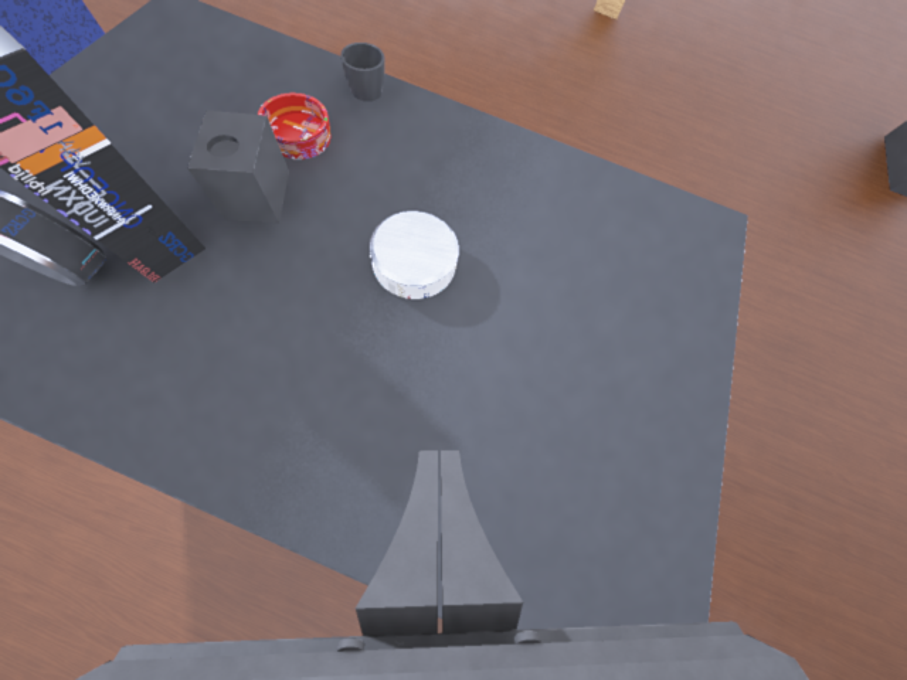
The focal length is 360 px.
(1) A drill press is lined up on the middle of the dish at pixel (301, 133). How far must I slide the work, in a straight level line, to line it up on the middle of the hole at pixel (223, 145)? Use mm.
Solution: 102
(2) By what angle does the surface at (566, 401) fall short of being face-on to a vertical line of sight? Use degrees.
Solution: 0
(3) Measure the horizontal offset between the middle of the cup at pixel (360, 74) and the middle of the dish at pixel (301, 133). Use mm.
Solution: 113
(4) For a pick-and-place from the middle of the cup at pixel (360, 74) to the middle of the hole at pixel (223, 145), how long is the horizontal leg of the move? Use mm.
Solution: 211
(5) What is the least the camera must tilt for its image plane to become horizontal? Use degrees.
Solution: 22
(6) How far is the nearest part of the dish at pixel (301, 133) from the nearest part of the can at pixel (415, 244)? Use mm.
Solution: 136
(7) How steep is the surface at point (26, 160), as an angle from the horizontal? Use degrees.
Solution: 90
